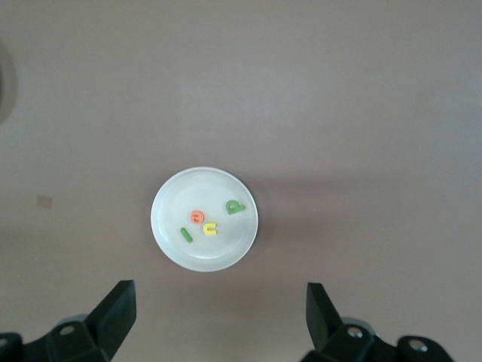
Question: Determine whether the plate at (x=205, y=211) is within 200 millimetres of the end-effector fingertips. (yes/no)
Answer: no

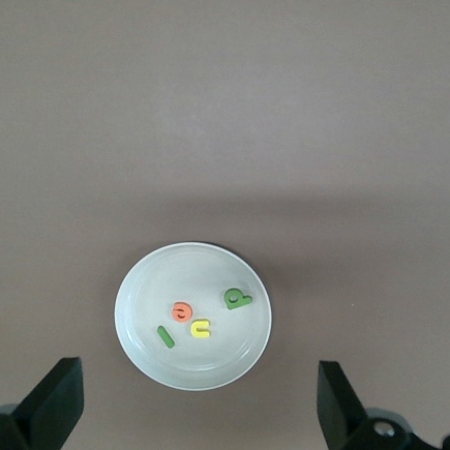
Question: Determine whether the plate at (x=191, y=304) is within 300 millimetres of the end-effector fingertips. (yes/no)
Answer: no

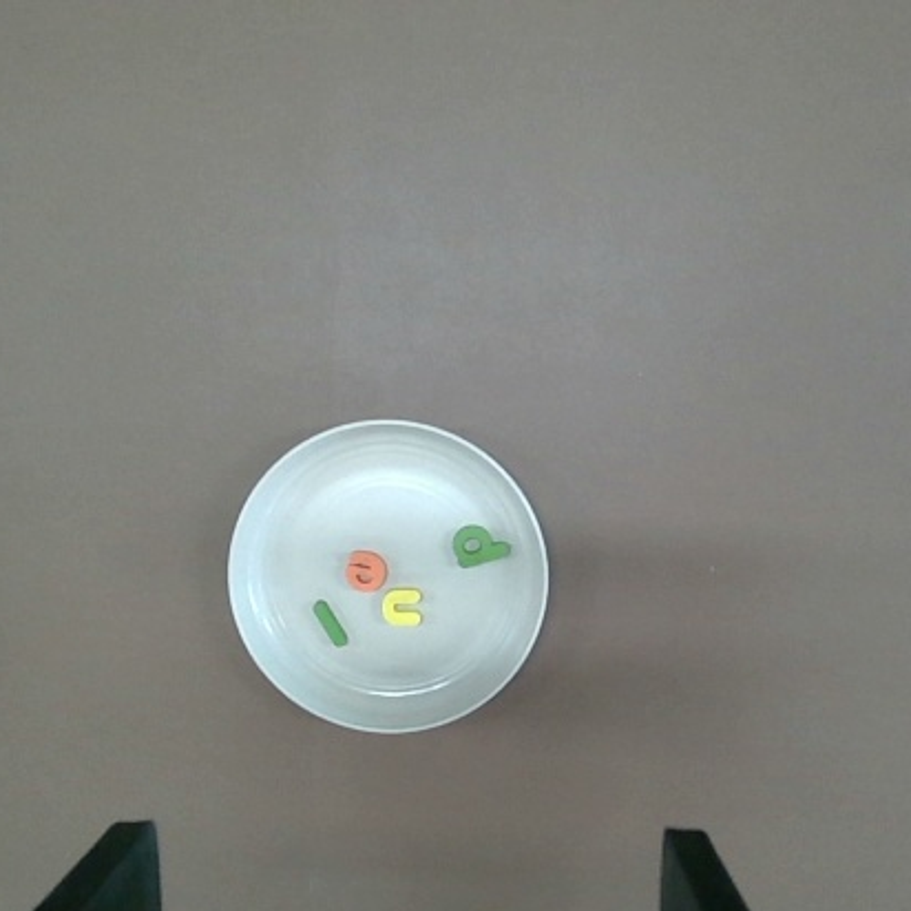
Question: Determine whether the plate at (x=388, y=553) is within 230 millimetres of the end-effector fingertips. (yes/no)
Answer: no

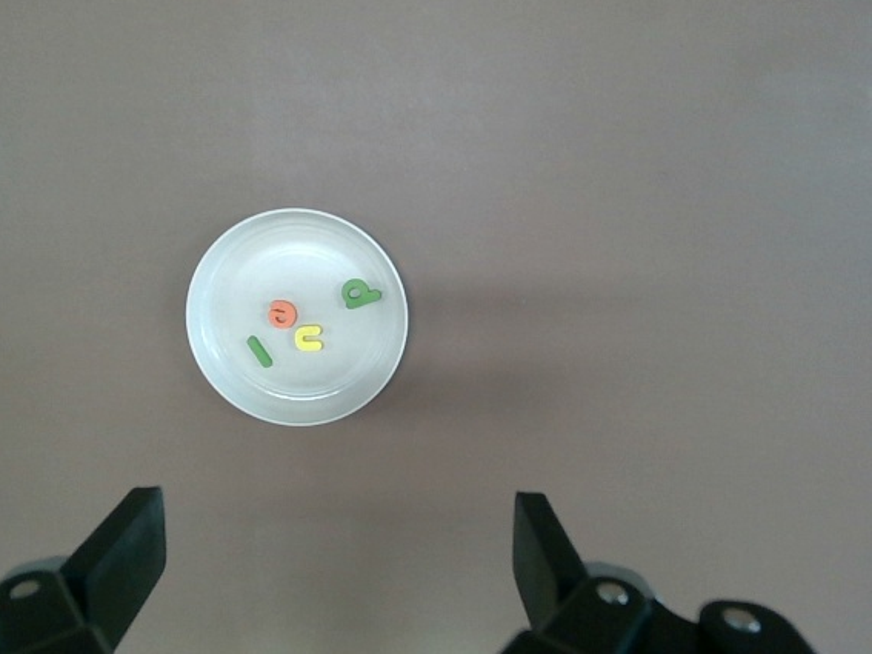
Question: Determine whether the plate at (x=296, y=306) is within 800 millimetres of the end-effector fingertips. (yes/no)
Answer: yes

